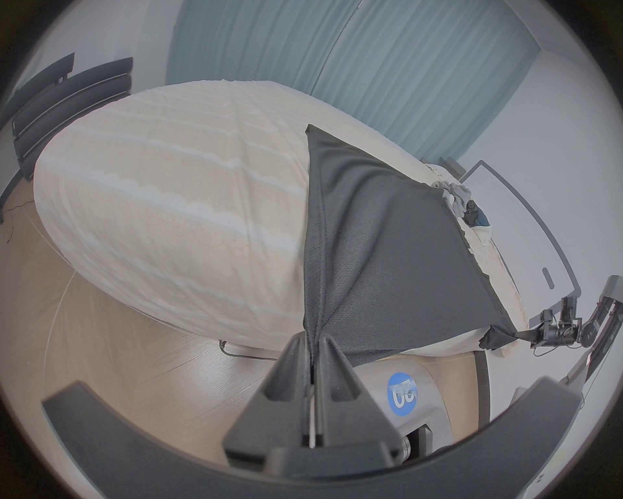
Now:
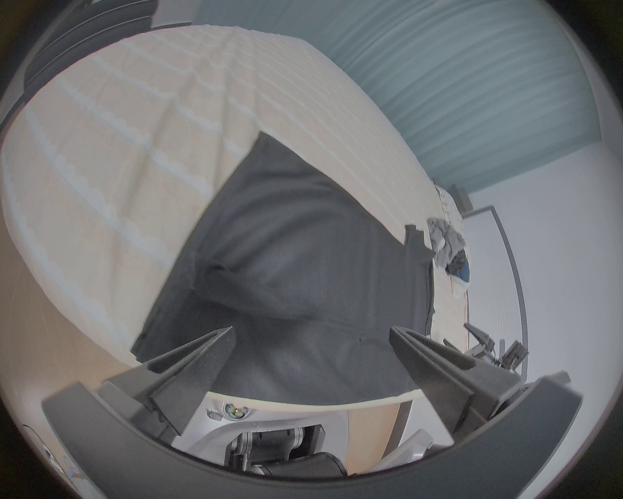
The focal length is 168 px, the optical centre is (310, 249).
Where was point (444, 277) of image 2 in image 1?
[467, 228]
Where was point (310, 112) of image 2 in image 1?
[317, 124]
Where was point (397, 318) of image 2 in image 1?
[447, 244]
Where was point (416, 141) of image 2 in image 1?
[393, 133]
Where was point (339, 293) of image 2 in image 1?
[400, 216]
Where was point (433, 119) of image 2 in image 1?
[399, 109]
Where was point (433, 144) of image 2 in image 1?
[408, 130]
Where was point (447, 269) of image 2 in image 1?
[466, 220]
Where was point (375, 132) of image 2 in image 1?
[361, 132]
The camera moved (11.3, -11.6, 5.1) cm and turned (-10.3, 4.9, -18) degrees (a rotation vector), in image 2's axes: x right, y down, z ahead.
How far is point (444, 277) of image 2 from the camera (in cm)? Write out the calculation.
Same point in image 1: (467, 228)
Lens distortion: too large to triangulate
Estimated depth ≈ 64.2 cm
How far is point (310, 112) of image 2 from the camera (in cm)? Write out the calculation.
Same point in image 1: (317, 124)
Lens distortion: too large to triangulate
Estimated depth ≈ 31.4 cm
